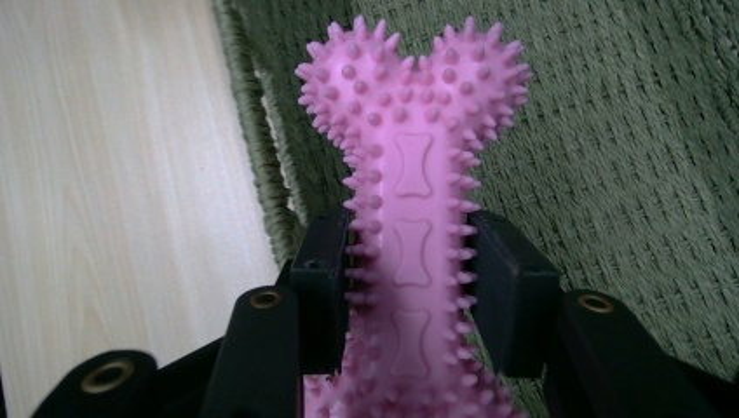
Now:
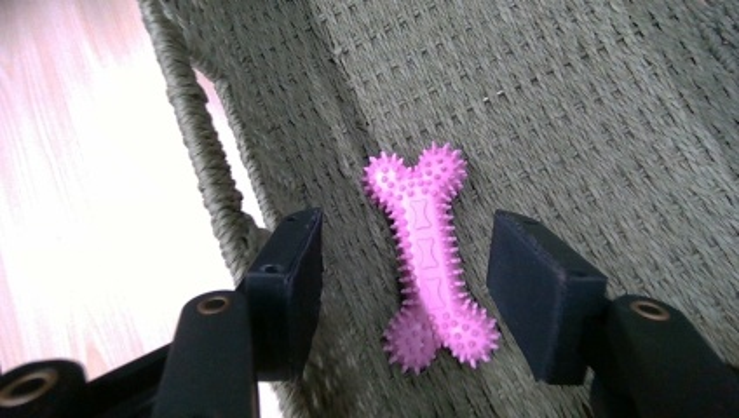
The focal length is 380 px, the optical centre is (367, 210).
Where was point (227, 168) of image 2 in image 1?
[278, 164]
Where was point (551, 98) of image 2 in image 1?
[569, 131]
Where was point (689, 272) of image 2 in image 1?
[668, 309]
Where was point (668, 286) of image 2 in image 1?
[648, 319]
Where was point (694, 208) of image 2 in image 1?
[682, 251]
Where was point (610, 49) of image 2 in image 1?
[630, 93]
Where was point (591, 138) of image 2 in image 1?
[600, 174]
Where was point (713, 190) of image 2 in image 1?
[701, 238]
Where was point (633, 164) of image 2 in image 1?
[634, 204]
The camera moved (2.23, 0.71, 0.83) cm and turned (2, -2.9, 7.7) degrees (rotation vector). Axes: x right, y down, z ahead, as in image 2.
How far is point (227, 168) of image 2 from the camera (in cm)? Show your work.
Match in image 1: (278, 164)
Lens distortion: small
With the camera's turn undone = (278, 164) rotated by (-2, 2.9, -7.7) degrees = (294, 189)
Parallax in x = 294 − 227 = 67 px
Pixels from centre = 294 − 367 = -73 px
Depth = (focal length × move right − pixels from centre × move ahead) / parallax = (380 × 2.23 − (-73) × 0.83) / 67 = (847.4 − (-60.59)) / 67 = 907.99 / 67 = 13.6 cm
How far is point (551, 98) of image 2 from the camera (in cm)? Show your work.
Match in image 1: (569, 131)
Lens distortion: small
With the camera's turn undone = (569, 131) rotated by (-2, 2.9, -7.7) degrees = (581, 115)
Parallax in x = 581 − 551 = 30 px
Pixels from centre = 581 − 367 = 214 px
Depth = (focal length × move right − pixels from centre × move ahead) / parallax = (380 × 2.23 − 214 × 0.83) / 30 = (847.4 − 177.62) / 30 = 669.78 / 30 = 22.3 cm
